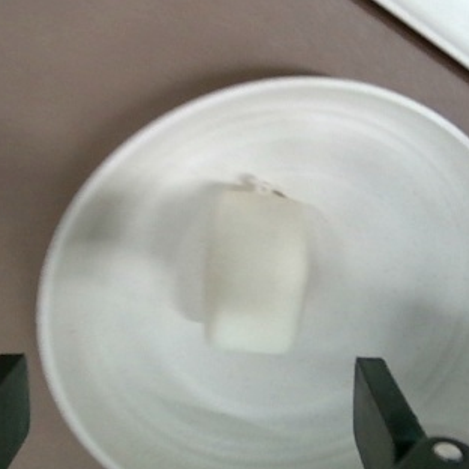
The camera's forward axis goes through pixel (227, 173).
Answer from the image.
[request] Provide the 3D position vector of the bun in the camera's frame, axes x right, y down, z forward, in inches.
[reply] 0.5, 1.7, 9.1
